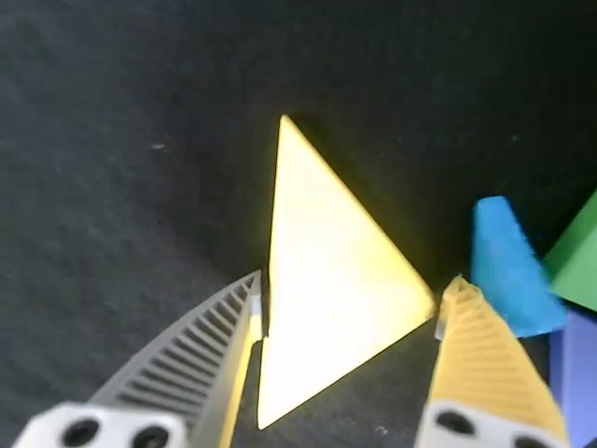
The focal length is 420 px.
- Depth reading at the flat yellow triangle at pixel (x=322, y=300)? Tell me briefly.
- Estimated at 11.3 centimeters.
- From this vantage point, how far off is point (x=469, y=273)? Answer in a sentence.
- Its depth is about 11.7 centimeters.
- How far is the blue triangle at pixel (x=504, y=267) from me, looking through this camera? Tell me briefly.
- About 10.8 centimeters from the camera.
- Guess how far point (x=437, y=163) is from the lens. Tell me briefly.
- 10.3 centimeters or so.
- Which is more close to camera, point (x=214, y=129) or point (x=396, y=353)? Answer in a sentence.
- Point (x=214, y=129) sits closer.
- Roughly how far is the green square at pixel (x=578, y=251) from the blue triangle at pixel (x=504, y=267) in the actual scene? Answer in a sentence.
- My estimate is 1.8 centimeters.
- Tell me the distance from the camera to the green square at pixel (x=578, y=251). Tell me briefly.
- Somewhere near 10.5 centimeters.
- Depth reading at point (x=494, y=133)? Answer in a sentence.
- It's about 10.0 centimeters away.
